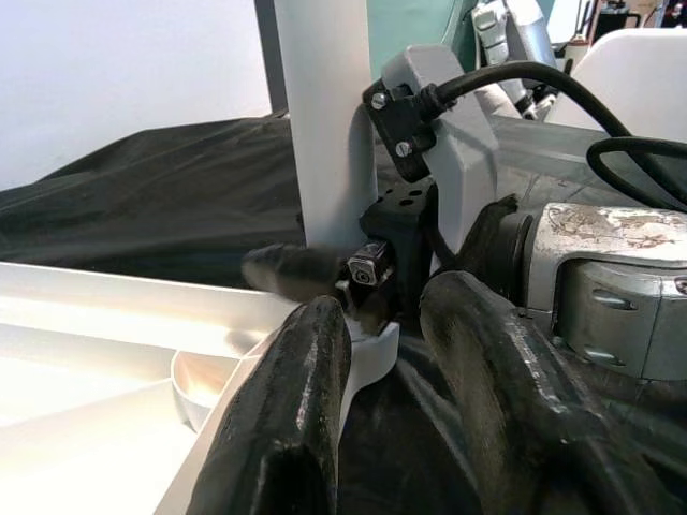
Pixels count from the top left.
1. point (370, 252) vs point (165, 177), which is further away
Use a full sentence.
Between point (370, 252) and point (165, 177), the one lying at greater depth is point (165, 177).
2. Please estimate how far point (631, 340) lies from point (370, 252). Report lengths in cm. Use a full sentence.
The segment joining point (631, 340) and point (370, 252) has a length of 9.7cm.
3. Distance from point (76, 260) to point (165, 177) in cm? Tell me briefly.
From point (165, 177) to point (76, 260) it is 14.2cm.
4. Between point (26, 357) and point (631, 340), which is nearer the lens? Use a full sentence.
When point (631, 340) and point (26, 357) are compared by distance to the camera, the closer is point (631, 340).
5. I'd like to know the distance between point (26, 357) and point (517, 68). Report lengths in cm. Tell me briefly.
Point (26, 357) and point (517, 68) sit about 28.8cm from each other.
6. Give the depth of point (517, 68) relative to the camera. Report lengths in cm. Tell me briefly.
The depth of point (517, 68) is 15.3cm.
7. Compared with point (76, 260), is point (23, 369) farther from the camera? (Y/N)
N
